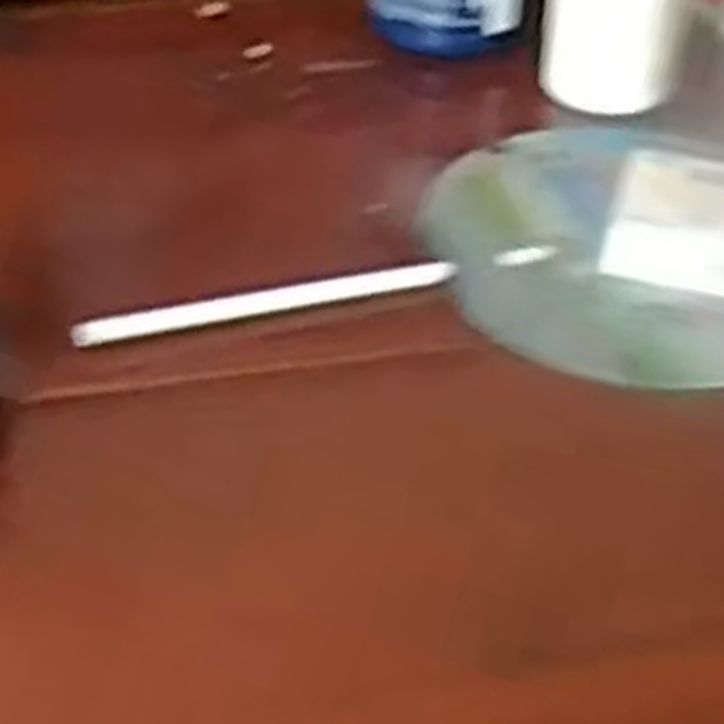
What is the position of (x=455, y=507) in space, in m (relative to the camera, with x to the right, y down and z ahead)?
(0.028, 0.043, 0.426)

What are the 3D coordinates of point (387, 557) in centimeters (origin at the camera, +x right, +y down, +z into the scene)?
(0.7, 5.6, 41.2)

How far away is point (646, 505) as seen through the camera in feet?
1.404

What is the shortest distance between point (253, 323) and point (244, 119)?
0.182 meters

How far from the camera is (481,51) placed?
2.202ft

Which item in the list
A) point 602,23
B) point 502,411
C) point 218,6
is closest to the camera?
point 502,411

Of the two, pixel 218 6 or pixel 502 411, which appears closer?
pixel 502 411

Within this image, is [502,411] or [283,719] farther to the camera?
[502,411]

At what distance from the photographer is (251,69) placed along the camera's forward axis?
66.6cm

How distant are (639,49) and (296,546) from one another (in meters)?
0.306

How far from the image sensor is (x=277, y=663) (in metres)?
0.386

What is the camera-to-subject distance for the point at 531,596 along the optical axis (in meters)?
0.404

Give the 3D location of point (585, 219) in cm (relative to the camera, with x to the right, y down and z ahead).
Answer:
(8.6, -5.5, 55.2)

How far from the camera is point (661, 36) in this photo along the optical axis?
61.4 centimetres

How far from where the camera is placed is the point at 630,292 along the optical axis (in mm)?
512

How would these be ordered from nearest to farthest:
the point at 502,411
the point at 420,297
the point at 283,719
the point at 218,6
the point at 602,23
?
the point at 283,719 → the point at 502,411 → the point at 420,297 → the point at 602,23 → the point at 218,6

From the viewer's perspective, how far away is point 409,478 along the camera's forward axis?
43.5 cm

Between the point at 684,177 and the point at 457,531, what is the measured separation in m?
0.197

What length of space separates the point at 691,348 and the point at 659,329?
1.3cm

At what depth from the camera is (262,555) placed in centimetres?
41.2

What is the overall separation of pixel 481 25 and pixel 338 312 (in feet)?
0.680

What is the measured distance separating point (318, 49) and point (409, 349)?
0.789ft
